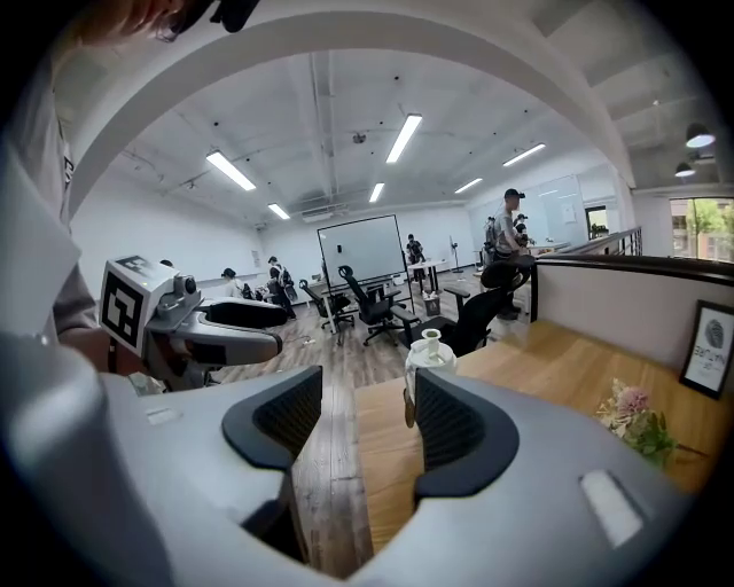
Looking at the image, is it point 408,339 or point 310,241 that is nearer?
point 408,339

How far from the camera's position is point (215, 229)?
11.045 ft

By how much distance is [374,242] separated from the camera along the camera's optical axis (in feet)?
8.628

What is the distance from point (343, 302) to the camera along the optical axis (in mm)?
3179

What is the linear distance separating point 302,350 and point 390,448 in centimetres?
263.8

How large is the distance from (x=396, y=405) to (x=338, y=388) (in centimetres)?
143.3

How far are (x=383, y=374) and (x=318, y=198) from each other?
5.397 m

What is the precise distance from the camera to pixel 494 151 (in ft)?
11.892

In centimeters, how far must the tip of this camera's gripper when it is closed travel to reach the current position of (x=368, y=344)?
243.1

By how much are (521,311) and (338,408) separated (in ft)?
9.271

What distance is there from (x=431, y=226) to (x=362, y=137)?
459.6cm

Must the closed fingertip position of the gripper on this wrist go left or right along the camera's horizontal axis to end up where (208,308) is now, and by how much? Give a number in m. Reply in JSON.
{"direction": "left", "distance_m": 0.191}

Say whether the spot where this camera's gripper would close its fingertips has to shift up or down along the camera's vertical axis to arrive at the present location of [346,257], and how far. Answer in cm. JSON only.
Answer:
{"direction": "up", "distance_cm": 52.6}

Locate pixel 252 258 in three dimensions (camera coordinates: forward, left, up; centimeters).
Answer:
(518.2, 381.5, 99.6)

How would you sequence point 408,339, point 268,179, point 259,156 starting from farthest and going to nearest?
1. point 268,179
2. point 259,156
3. point 408,339

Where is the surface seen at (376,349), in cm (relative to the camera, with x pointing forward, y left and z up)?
(224.1, -13.7, -81.7)

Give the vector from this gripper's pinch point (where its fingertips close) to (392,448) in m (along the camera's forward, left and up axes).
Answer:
(0.175, -0.062, -0.281)

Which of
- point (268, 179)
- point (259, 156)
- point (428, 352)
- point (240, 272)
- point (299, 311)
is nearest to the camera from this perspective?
point (428, 352)

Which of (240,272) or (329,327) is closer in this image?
(329,327)

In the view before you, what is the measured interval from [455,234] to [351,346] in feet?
19.217

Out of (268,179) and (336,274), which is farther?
(268,179)

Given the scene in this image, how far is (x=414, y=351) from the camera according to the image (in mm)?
298

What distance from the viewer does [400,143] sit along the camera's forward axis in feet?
7.458

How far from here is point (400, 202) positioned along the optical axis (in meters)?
5.728

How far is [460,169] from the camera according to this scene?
4837mm

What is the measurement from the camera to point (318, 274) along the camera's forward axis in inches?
231.77

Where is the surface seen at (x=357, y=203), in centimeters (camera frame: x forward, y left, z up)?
(563.1, 31.8, 292.7)
